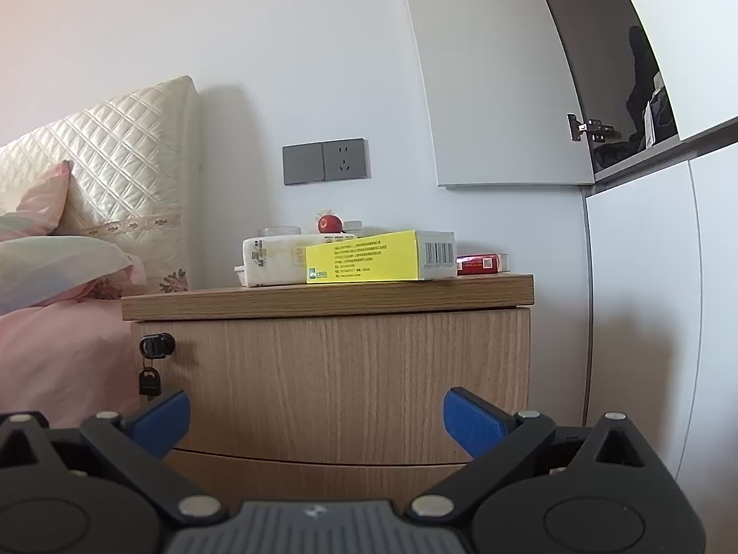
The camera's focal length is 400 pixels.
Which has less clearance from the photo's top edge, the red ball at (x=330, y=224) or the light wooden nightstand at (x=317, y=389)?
the red ball
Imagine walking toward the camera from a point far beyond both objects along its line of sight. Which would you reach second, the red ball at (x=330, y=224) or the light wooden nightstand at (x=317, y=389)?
the light wooden nightstand
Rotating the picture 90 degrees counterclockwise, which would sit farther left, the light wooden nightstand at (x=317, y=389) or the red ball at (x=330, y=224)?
the red ball
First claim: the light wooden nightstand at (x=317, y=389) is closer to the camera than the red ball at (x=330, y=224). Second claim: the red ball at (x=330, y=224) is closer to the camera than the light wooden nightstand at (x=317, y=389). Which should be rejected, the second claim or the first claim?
the second claim
